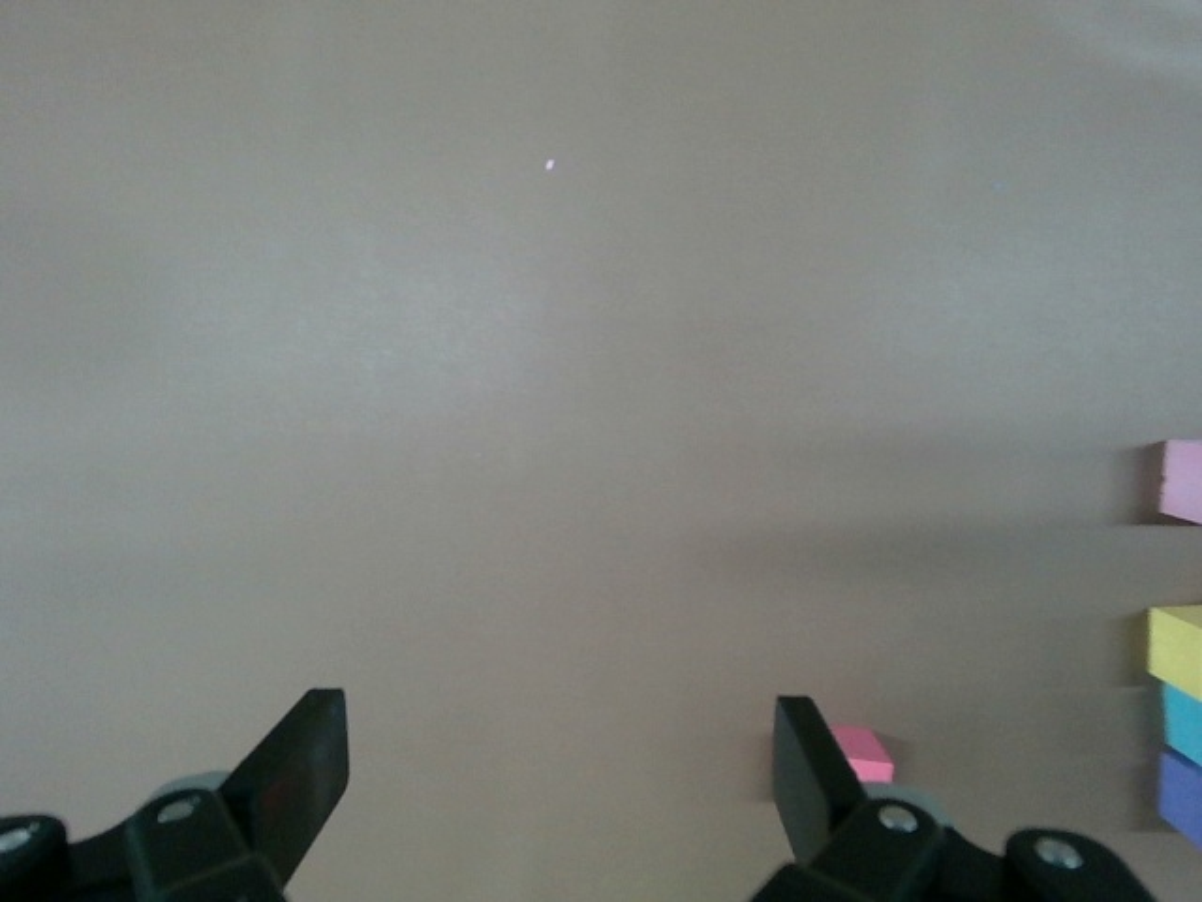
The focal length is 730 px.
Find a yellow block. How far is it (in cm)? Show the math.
Pixel: (1174, 628)
Endpoints: (1174, 607), (1174, 684)
Span in pixels = 684 - 607 = 77 px
True span ≈ 6.3 cm
Depth = focal length * true span / span in pixels = 730 * 6.3 / 77 = 59.7 cm
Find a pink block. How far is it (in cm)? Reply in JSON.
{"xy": [861, 746], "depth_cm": 60.4}
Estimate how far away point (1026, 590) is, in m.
0.620
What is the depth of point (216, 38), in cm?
60.0
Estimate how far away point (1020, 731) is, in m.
0.633
